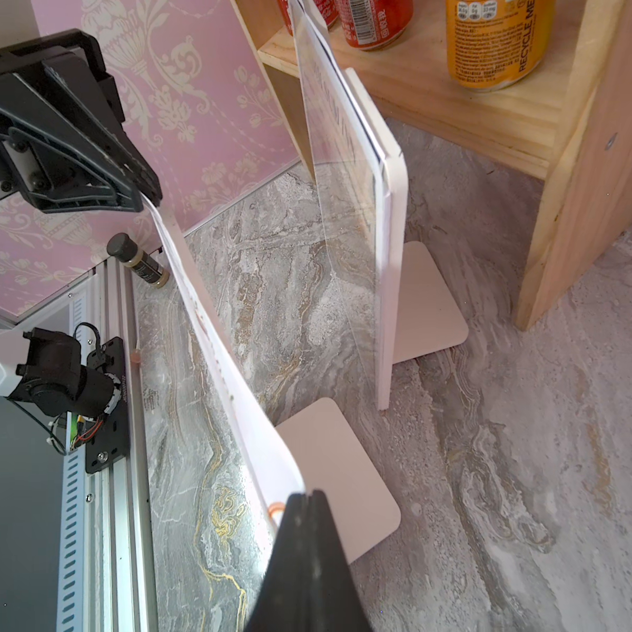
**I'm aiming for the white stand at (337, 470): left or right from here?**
Right.

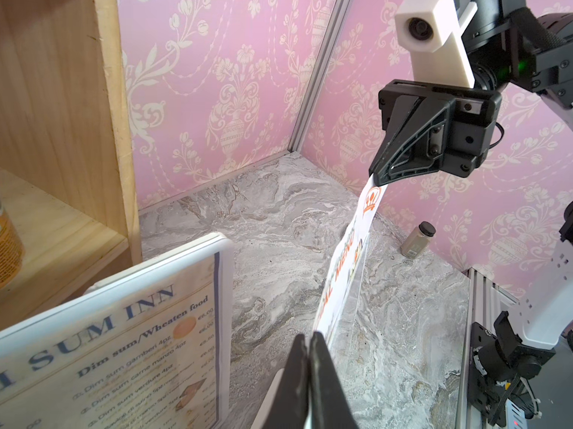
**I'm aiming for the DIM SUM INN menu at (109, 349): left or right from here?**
Left.

